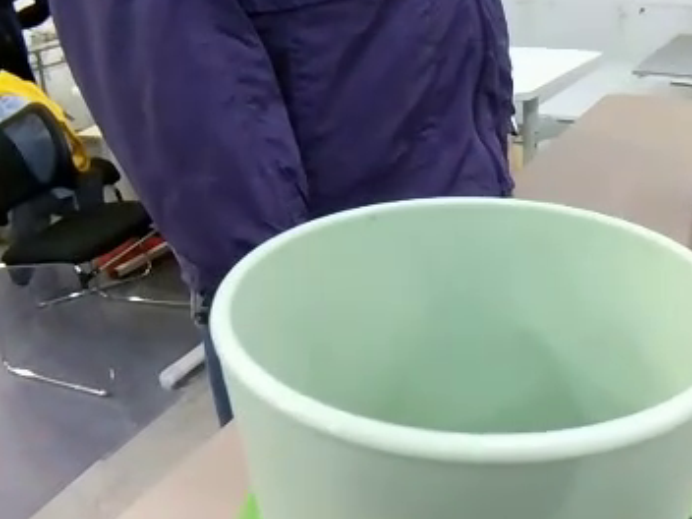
Prompt: Hey, which is nearer the camera, the point at 95,242 or the point at 158,317?
Response: point at 95,242

Prompt: Is the point at 288,168 nearer the camera than the point at 645,12 is?
Response: Yes.

Prompt: From the point at 645,12, how far is the point at 158,317? Measure in cm.
Response: 263.8

